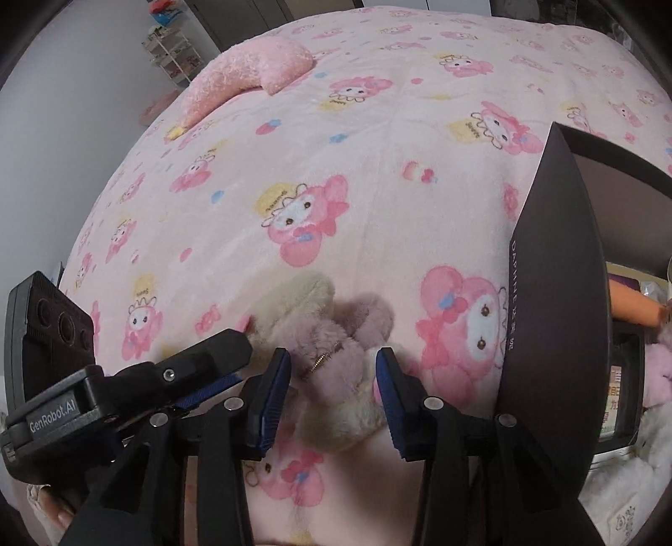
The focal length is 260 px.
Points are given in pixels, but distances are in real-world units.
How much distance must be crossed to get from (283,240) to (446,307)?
0.135 meters

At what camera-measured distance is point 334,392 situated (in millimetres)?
126

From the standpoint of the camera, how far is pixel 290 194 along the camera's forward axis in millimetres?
226

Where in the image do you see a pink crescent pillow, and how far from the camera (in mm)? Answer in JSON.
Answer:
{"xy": [252, 76], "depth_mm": 363}

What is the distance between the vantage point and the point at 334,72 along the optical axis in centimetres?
30.9

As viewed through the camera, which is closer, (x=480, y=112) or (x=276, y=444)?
(x=276, y=444)

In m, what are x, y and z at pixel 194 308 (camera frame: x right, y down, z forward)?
(-0.124, 0.019, 0.210)

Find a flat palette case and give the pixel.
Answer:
(622, 391)

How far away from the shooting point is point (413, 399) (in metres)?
0.080

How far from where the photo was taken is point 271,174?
24.7cm

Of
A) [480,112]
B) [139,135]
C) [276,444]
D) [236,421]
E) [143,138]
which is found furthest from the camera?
[139,135]

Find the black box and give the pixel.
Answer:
[555,315]

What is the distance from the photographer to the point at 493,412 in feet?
0.414

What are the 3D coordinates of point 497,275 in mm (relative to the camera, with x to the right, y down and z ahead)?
(113, -8, 151)

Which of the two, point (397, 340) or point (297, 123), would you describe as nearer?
point (397, 340)

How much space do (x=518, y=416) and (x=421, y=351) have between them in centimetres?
7.3

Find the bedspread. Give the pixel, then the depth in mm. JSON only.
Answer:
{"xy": [378, 147], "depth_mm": 211}

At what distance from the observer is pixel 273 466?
148 millimetres

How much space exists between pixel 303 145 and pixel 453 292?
0.215 metres

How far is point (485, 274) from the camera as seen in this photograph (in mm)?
153

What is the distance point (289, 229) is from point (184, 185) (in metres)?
0.214
